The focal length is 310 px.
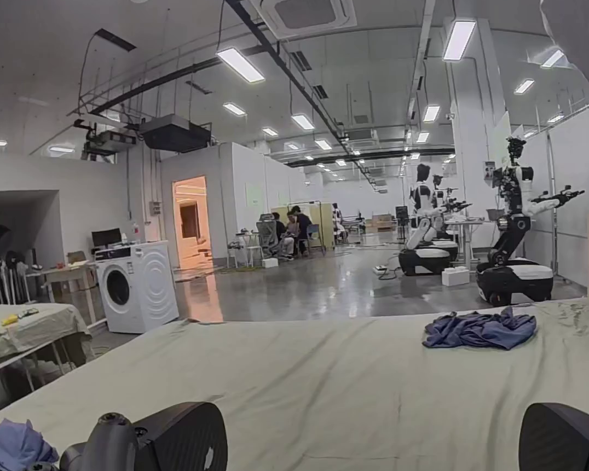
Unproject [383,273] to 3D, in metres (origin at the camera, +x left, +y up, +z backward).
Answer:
(-1.279, -0.539, -4.320)

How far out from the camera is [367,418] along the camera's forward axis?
20.17 inches

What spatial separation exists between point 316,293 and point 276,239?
10.910ft

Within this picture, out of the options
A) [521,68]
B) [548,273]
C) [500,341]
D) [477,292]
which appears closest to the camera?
[500,341]

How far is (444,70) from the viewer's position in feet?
19.847

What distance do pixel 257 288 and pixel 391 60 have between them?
6358 mm

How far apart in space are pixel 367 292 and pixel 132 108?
7151 mm

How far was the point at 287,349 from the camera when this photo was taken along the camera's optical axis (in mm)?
943

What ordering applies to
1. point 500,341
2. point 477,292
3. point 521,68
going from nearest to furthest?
point 500,341 → point 477,292 → point 521,68

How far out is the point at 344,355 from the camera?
835 millimetres

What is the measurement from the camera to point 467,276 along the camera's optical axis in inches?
125.90

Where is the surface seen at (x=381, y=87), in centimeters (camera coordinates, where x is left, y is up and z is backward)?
(-222.1, 421.8, -796.5)

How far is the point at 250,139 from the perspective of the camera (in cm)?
861.6

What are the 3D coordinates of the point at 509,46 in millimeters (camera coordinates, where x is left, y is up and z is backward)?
(-4696, 4762, -5311)

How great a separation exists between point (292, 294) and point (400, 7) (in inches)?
226.46

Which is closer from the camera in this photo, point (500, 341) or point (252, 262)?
point (500, 341)

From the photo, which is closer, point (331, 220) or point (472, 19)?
point (472, 19)

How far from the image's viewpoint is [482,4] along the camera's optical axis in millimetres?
4324

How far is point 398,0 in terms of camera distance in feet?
15.529

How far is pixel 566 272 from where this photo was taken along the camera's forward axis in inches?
95.94

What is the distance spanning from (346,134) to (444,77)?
3.186 m

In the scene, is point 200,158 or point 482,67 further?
point 200,158

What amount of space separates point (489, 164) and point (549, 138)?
2.735m
